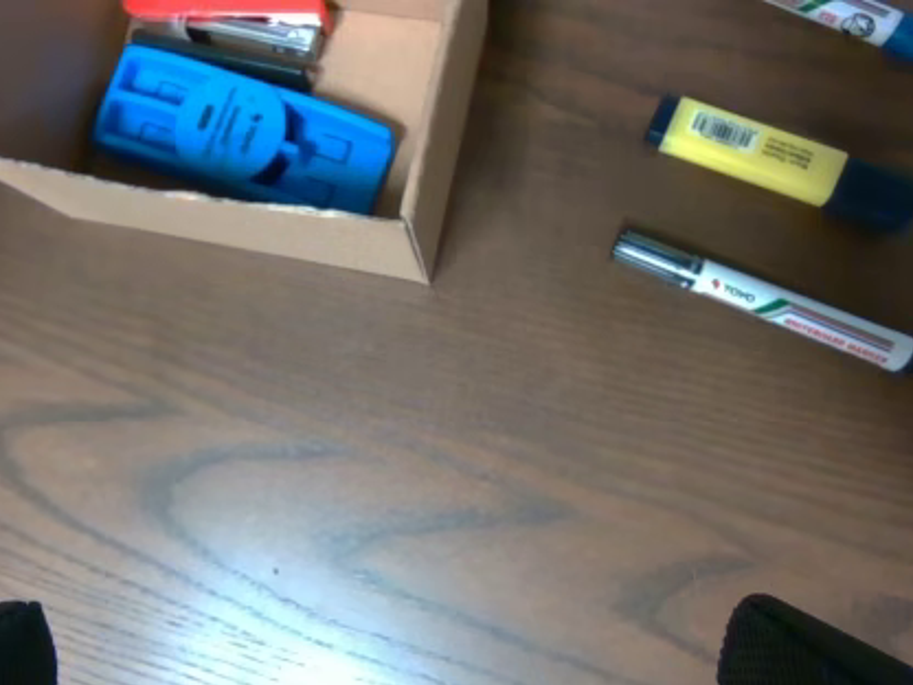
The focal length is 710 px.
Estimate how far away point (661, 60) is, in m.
0.335
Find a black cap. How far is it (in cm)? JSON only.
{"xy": [876, 198], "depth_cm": 30.1}
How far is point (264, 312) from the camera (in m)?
0.352
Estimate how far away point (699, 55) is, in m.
0.332
